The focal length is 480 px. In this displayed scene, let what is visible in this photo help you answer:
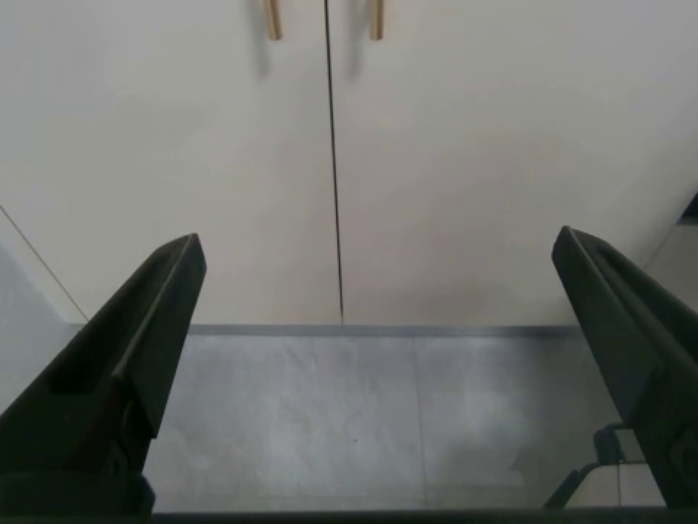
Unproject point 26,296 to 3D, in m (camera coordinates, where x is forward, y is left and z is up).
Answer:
(0.630, 0.438, -0.046)

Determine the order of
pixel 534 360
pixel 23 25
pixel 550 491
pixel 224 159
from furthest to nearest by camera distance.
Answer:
pixel 534 360 > pixel 550 491 > pixel 224 159 > pixel 23 25

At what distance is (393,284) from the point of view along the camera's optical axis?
24.00 inches

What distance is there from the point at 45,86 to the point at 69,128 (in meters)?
0.042

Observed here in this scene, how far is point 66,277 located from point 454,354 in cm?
58.1

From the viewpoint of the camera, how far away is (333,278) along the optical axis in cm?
59.9

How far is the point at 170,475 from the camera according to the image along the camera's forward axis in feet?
2.135

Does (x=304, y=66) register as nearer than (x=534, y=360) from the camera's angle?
Yes

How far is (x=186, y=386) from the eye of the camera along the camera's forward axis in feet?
2.403

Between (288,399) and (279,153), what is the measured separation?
0.416 meters

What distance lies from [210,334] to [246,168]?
0.412 metres

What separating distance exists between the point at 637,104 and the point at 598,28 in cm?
8.9

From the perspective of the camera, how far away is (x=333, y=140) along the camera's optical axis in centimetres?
44.4

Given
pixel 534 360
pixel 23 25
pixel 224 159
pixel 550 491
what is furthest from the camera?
pixel 534 360

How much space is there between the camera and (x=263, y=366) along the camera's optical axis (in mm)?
758

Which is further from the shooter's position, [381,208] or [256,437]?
[256,437]

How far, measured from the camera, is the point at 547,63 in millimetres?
384

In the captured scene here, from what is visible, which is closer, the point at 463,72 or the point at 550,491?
the point at 463,72

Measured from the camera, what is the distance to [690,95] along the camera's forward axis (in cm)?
40.7

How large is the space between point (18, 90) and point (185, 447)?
499mm

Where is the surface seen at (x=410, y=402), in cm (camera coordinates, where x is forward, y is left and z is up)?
(72.4, -9.4, -21.5)

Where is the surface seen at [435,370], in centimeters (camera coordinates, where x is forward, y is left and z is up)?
(75.9, -13.8, -17.4)

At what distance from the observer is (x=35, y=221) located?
1.728ft
